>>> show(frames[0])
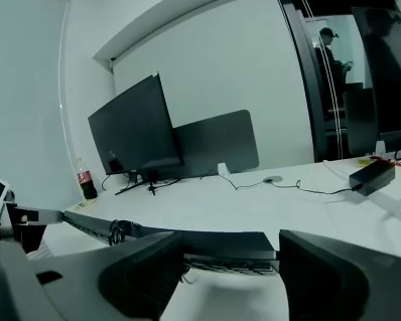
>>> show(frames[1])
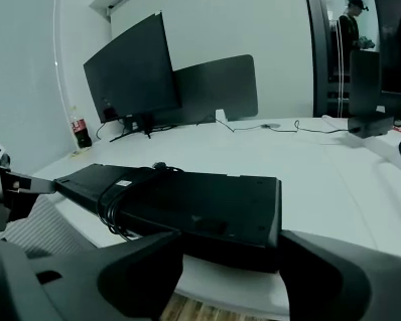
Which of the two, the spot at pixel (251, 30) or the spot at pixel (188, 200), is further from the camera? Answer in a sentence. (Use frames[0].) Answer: The spot at pixel (251, 30) is further.
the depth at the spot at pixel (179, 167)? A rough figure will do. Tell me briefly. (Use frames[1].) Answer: 312 millimetres or so.
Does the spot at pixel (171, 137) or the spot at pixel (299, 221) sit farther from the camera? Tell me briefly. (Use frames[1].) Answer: The spot at pixel (171, 137).
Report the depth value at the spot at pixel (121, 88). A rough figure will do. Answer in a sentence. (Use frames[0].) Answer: The spot at pixel (121, 88) sits about 1115 millimetres away.
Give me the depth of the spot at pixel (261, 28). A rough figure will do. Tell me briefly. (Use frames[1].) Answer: Somewhere near 549 millimetres.
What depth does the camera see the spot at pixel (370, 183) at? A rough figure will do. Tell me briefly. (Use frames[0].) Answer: Estimated at 174 millimetres.
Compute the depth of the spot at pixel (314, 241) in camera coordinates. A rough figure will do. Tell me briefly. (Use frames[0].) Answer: Estimated at 55 millimetres.
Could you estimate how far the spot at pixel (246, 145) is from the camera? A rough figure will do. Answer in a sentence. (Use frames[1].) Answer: It's 348 millimetres away.
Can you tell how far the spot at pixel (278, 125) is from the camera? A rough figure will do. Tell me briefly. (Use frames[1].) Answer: 455 millimetres.
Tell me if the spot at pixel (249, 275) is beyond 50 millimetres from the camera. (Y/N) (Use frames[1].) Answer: Y
